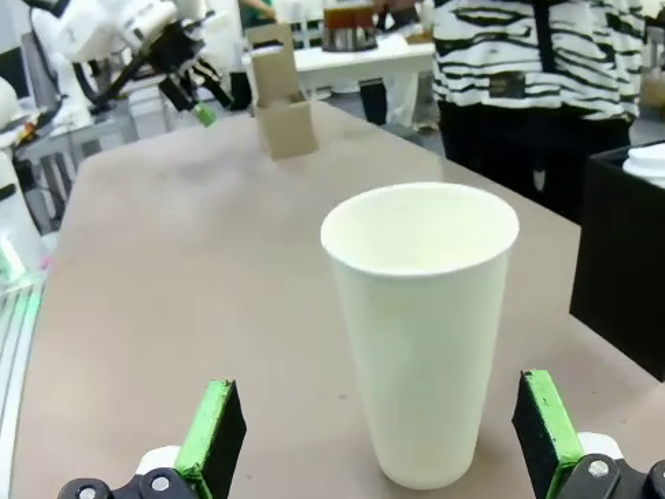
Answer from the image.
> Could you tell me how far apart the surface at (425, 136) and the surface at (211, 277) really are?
141.9 inches
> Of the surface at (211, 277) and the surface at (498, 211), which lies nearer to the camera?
the surface at (498, 211)
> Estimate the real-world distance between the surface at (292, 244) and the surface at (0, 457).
18.0 inches
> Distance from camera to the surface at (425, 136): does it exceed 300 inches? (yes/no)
no
